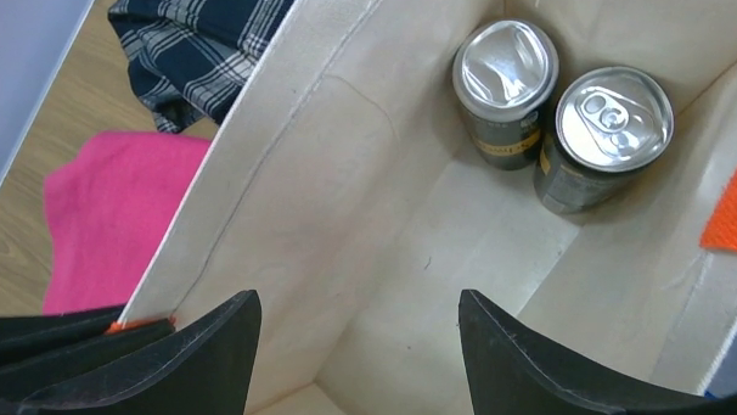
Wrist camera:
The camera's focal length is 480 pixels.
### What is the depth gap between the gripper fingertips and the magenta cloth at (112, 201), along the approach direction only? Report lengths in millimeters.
Roughly 234 mm.

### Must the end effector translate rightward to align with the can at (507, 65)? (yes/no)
Yes.

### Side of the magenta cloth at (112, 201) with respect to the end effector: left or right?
Hmm, left.

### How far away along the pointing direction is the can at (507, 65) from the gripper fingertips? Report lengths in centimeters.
Close to 14.8 cm.

